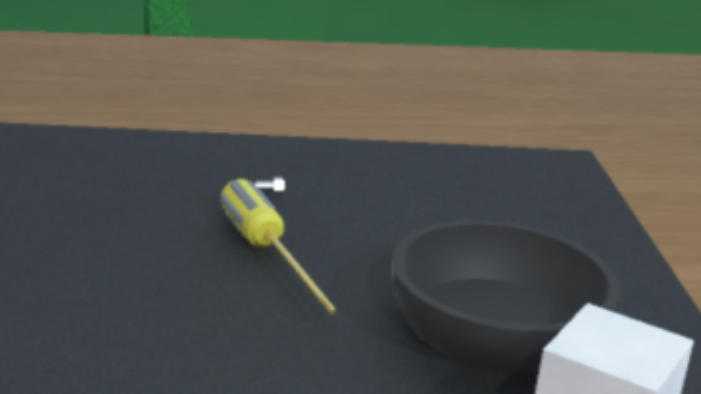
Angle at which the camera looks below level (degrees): 25
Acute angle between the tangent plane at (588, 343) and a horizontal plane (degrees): 0
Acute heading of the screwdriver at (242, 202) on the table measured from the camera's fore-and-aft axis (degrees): 27
